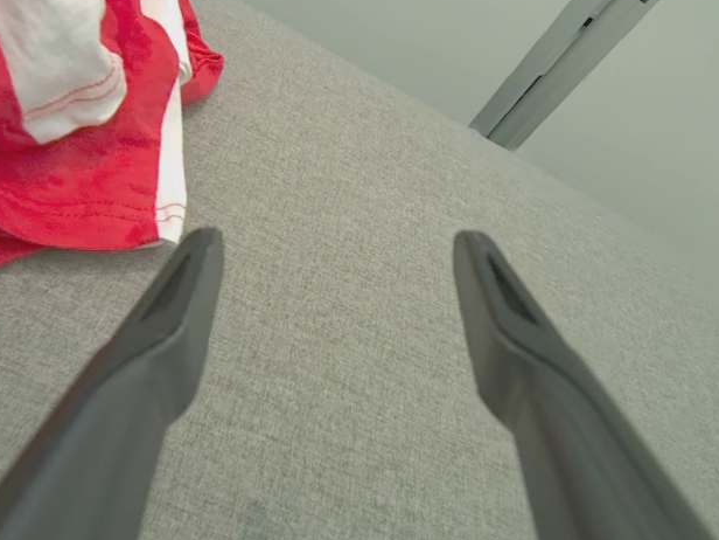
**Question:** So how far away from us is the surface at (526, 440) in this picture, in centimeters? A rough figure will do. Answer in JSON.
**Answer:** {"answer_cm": 8}

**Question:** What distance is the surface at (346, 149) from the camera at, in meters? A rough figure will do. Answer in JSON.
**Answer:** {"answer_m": 0.31}

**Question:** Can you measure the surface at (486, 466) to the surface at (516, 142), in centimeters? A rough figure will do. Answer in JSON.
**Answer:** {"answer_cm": 59}

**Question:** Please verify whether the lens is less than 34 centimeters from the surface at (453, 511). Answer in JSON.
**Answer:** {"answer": true}

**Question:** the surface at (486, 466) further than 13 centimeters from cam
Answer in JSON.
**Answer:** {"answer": true}

